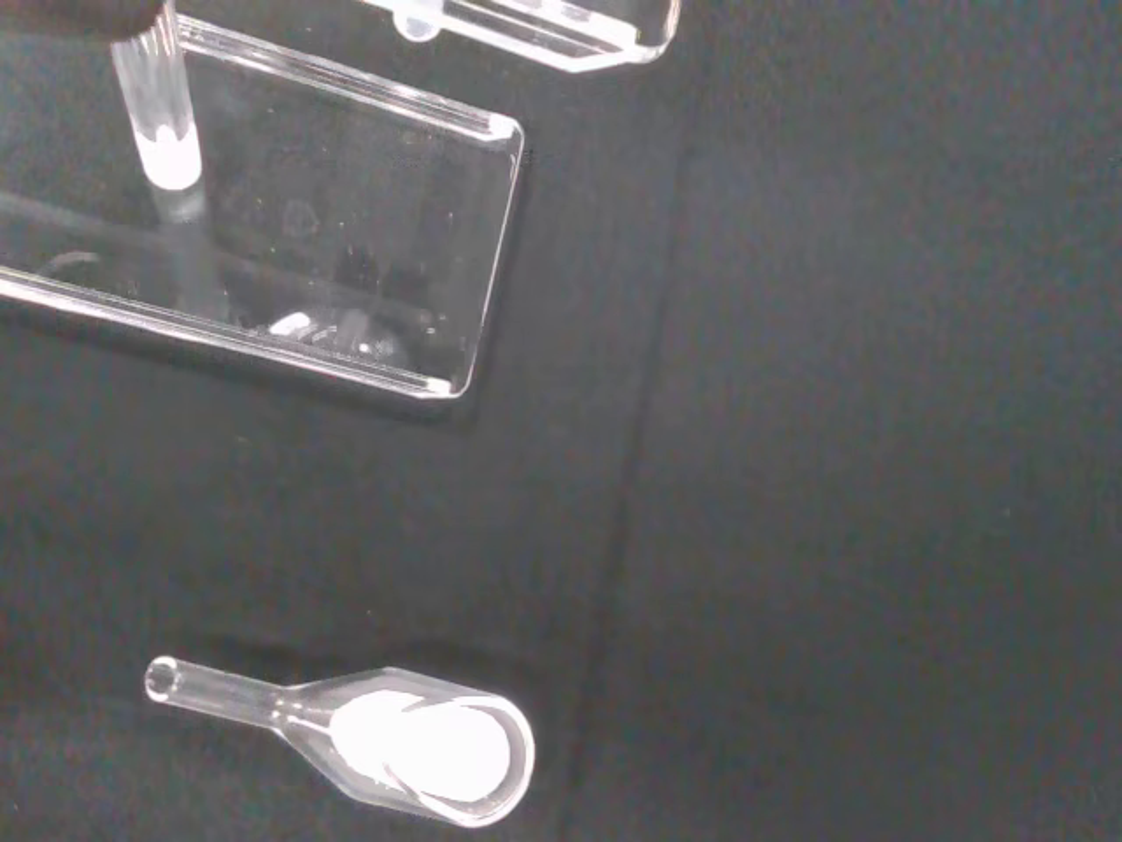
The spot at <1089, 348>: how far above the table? Around 0.000m.
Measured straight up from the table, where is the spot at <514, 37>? Around 0.180m.
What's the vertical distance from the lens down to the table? Around 0.321m.
